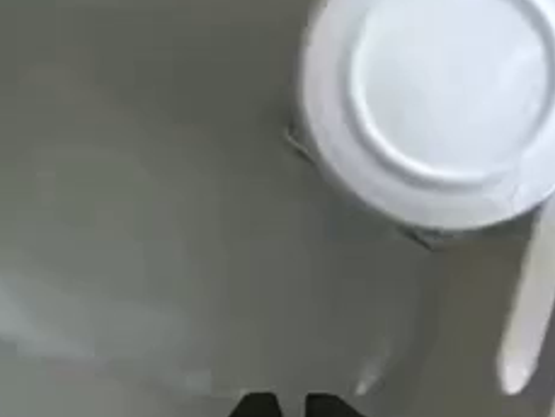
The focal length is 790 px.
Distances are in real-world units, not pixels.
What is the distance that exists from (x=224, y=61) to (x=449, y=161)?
0.396 ft

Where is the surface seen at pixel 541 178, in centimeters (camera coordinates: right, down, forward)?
(4.0, -0.4, 12.2)

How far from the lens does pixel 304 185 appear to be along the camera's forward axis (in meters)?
0.229

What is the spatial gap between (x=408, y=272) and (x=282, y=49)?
73 millimetres

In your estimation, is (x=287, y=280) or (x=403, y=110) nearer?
(x=403, y=110)

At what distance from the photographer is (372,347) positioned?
0.746ft

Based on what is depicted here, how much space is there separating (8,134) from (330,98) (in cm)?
13.6

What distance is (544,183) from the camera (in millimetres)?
123

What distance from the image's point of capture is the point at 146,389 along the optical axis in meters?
0.227

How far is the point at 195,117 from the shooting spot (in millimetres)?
230

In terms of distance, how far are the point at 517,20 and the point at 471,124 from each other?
0.017m

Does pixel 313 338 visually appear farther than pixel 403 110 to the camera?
Yes

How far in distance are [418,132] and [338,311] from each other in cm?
11.2

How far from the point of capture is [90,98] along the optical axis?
0.230 m

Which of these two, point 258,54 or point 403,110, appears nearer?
point 403,110

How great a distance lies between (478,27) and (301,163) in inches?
4.27

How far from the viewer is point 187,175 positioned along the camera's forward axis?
0.753 ft

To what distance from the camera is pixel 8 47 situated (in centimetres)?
23.0

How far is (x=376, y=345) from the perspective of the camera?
0.746ft

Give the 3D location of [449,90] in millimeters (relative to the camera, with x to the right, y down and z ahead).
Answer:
(26, -18, 124)

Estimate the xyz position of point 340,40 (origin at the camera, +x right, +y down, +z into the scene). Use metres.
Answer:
(0.010, -0.026, 0.126)
